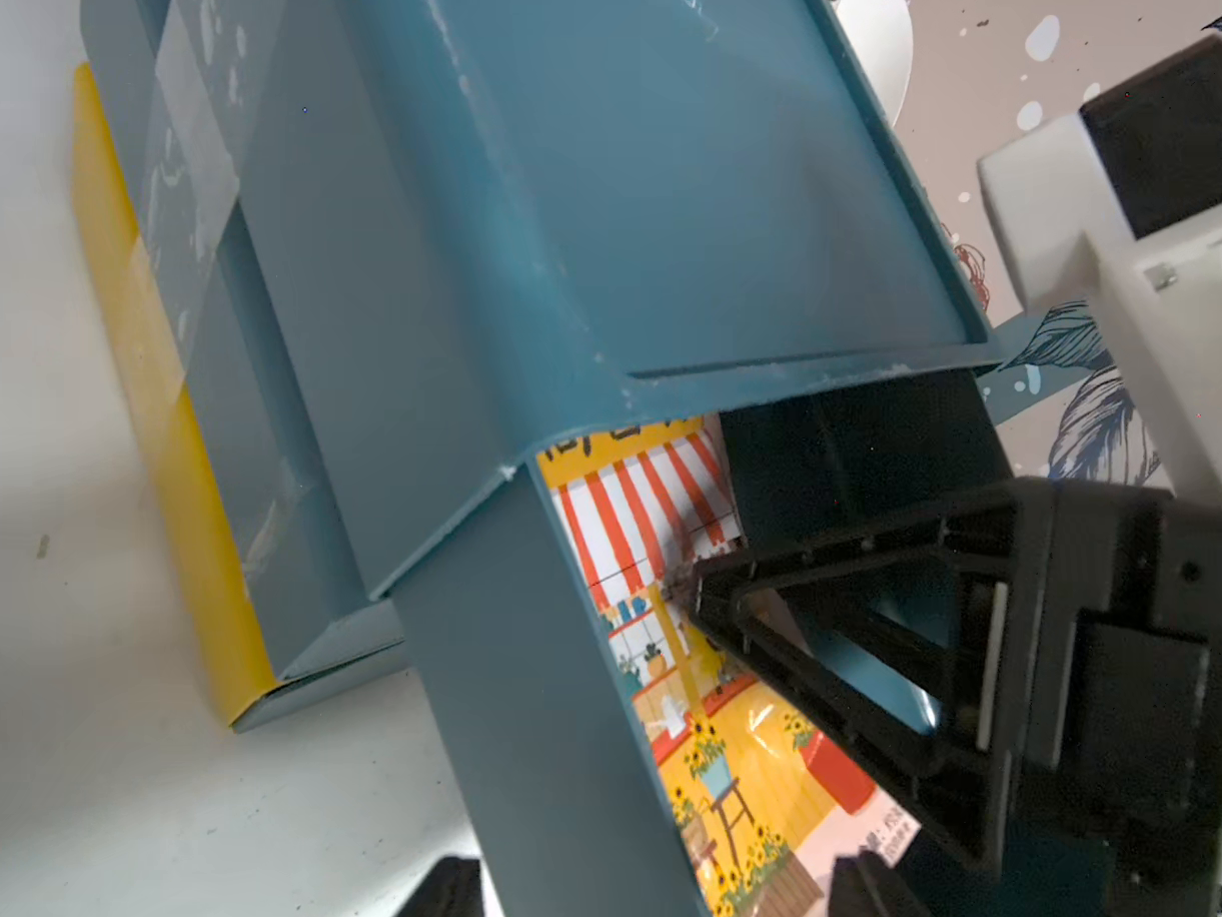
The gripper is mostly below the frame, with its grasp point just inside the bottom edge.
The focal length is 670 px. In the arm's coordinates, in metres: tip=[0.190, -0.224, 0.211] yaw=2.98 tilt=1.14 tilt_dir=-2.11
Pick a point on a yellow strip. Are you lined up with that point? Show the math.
Yellow strip: pixel (242, 678)
Where the gripper would land if lowered straight down: (655, 877)
Offset right in the image ≈ -0.040 m
Offset up in the image ≈ 0.055 m
Image right, in the arm's axes = (cos(yaw), sin(yaw)) = (cos(2.98), sin(2.98)) = (-0.987, 0.161)
Image up, in the arm's axes = (-sin(yaw), cos(yaw)) = (-0.161, -0.987)
Move = offset right × image right + offset up × image up = -0.040 × (-0.987, 0.161) + 0.055 × (-0.161, -0.987) = (0.031, -0.061) m
Goal = tip + move = (0.190, -0.224) + (0.031, -0.061) = (0.221, -0.285) m
Length of the move = √(0.031² + (-0.061)²) = 0.068 m
Lined up (within 0.02 m)? 0.068 ≥ 0.02, so no
